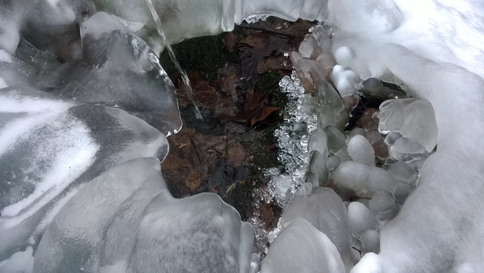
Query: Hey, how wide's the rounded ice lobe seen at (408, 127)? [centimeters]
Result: 11.6 centimeters
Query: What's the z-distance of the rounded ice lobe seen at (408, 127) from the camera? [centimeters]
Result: 63.0 centimeters
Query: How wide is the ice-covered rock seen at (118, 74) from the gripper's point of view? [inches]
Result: 10.4 inches
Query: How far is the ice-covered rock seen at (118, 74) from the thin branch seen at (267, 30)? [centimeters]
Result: 37.3 centimeters
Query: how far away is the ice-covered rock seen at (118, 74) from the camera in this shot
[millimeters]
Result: 748 millimeters
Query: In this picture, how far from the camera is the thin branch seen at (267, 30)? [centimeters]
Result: 86.6 centimeters
